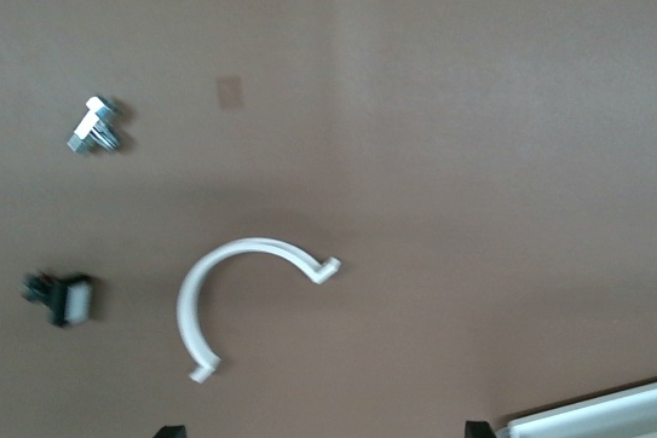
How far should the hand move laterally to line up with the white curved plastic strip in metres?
0.03 left

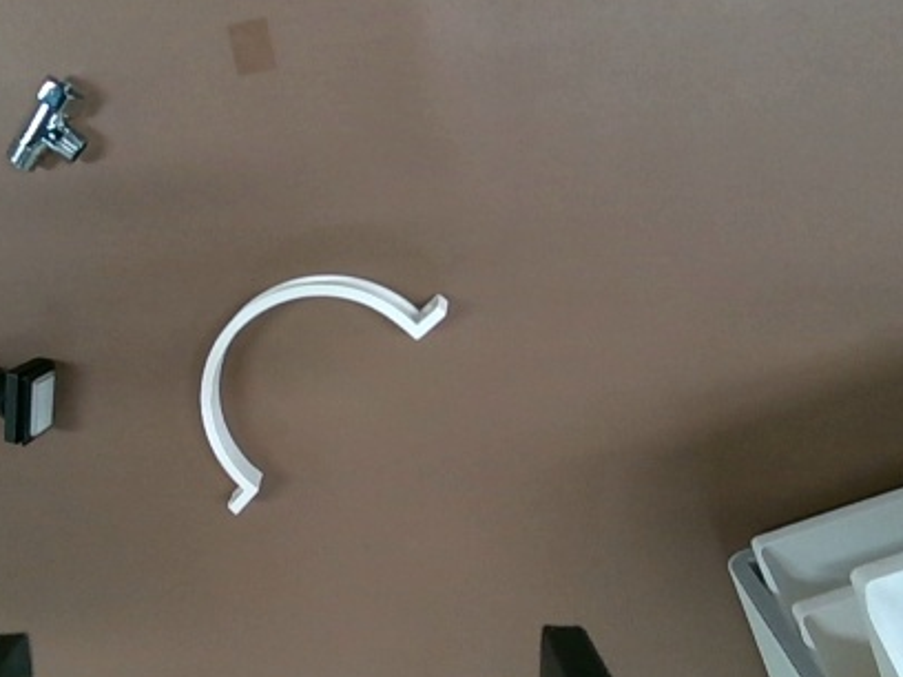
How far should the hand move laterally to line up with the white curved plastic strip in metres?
0.05 right

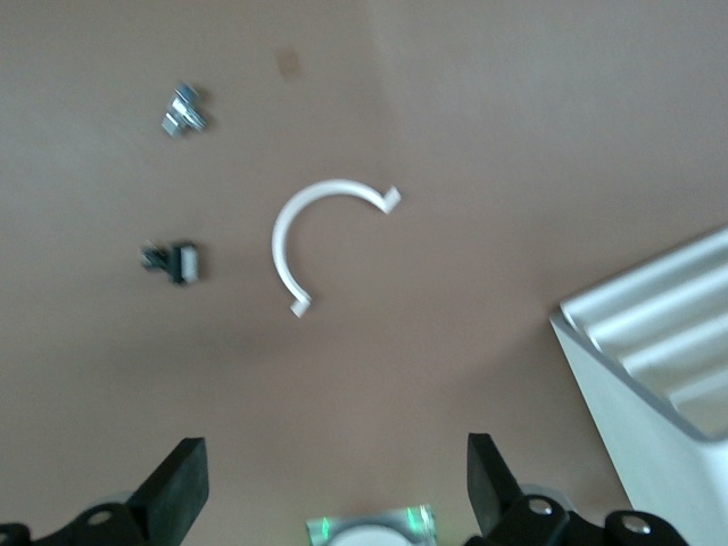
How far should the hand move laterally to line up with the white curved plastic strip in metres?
0.04 left

